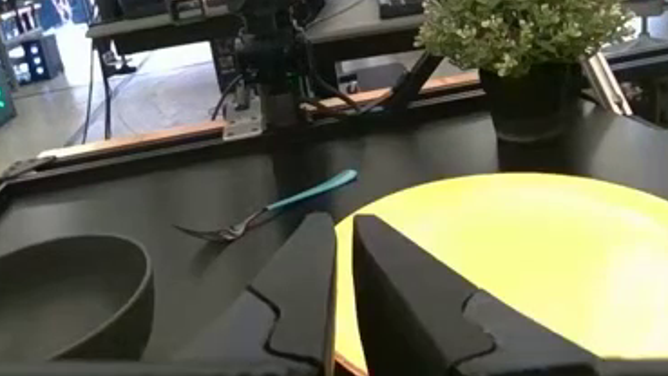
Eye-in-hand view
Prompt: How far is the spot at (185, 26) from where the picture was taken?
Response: 107.8 centimeters

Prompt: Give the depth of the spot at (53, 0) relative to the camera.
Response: 481.3 centimeters

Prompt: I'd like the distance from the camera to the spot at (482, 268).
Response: 41.8 centimeters

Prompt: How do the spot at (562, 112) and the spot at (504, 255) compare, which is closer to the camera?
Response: The spot at (504, 255)

